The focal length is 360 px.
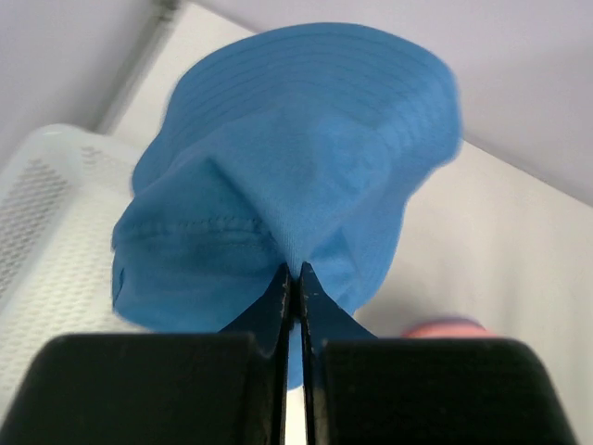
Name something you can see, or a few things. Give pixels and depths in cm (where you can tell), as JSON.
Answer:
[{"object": "sky blue hat", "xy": [296, 139], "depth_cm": 15.0}, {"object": "white mesh basket", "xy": [46, 213]}]

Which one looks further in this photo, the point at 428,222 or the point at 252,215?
the point at 428,222

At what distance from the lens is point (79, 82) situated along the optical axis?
1.599ft

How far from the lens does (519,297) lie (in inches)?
27.81

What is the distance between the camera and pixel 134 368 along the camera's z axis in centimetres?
3.3

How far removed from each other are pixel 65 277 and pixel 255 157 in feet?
1.470

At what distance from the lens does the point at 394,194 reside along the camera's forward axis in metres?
0.186

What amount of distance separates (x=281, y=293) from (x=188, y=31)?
652mm

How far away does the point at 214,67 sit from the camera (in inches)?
7.35

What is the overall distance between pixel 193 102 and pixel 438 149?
0.128m

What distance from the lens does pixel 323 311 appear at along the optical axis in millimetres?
92

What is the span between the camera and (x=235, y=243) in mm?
142

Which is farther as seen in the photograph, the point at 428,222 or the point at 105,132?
the point at 428,222

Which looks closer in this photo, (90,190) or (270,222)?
(270,222)

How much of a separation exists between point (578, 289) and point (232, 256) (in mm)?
886

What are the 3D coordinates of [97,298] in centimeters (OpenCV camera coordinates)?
(-26.9, 9.7, 47.9)

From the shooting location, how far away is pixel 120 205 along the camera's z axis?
1.693 feet

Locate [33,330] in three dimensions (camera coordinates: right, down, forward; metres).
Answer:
(-0.333, 0.131, 0.449)
